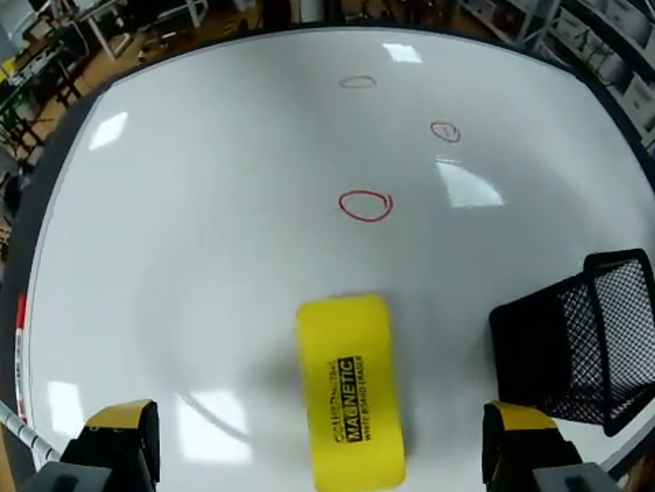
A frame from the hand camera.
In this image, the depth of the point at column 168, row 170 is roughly 0.228 m.
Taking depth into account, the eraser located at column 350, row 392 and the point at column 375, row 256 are 0.091 m apart.
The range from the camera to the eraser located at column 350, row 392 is 0.132 m.
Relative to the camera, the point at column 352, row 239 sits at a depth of 0.194 m.
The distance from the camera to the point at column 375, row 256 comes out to 0.189 m.
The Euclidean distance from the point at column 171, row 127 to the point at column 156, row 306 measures 0.189 m.
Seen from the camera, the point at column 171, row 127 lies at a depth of 0.253 m.
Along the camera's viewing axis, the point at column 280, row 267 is 0.188 m out.
